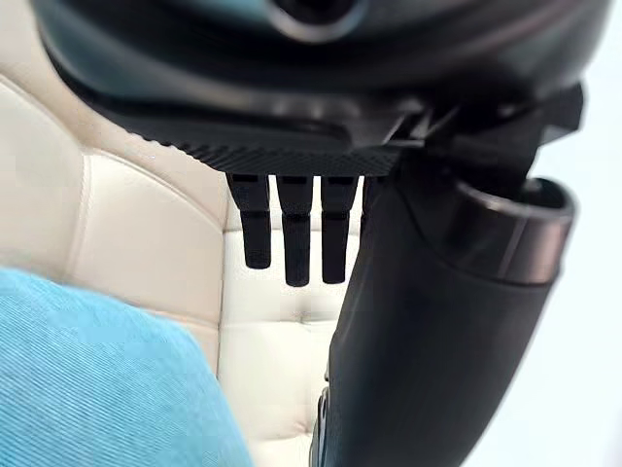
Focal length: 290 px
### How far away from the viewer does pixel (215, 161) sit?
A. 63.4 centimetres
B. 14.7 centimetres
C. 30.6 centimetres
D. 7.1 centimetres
D

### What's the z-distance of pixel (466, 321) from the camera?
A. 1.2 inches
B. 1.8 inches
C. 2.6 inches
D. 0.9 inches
B

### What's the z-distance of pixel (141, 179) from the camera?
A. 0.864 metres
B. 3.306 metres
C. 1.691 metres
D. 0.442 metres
D

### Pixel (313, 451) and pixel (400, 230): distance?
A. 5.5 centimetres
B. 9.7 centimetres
B

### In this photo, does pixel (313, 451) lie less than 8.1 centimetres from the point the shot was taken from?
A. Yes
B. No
B

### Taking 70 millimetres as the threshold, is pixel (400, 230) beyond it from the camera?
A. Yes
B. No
B

